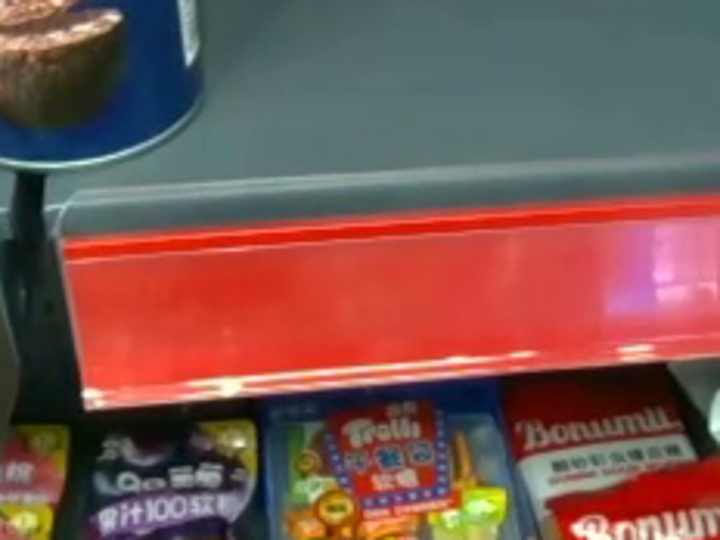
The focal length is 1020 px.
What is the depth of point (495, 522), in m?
0.630
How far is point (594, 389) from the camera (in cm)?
71.9
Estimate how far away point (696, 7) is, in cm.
29.4
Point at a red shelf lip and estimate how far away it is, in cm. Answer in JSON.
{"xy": [569, 283], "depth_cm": 23.8}
